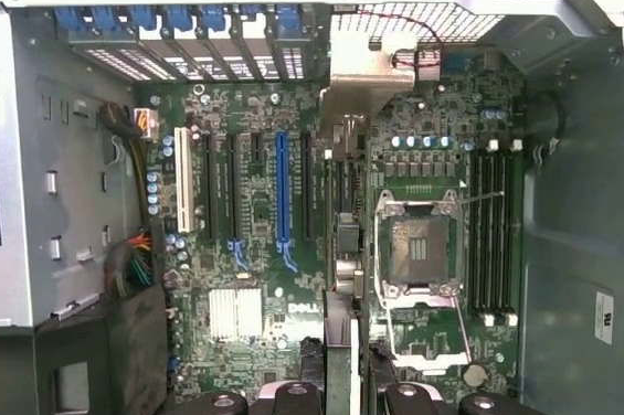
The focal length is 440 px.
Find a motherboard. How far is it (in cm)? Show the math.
Pixel: (244, 177)
Edge pixels: (166, 250), (519, 221)
Size in pixels = √((519 - 166)² + (250 - 221)²) = 354 px
True size ≈ 30.3 cm
Depth = focal length × true size / size in pixels = 440 × 30.3 / 354 = 37.7 cm
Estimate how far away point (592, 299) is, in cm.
27.3
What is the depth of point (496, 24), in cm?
28.9
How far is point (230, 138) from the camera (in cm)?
35.7
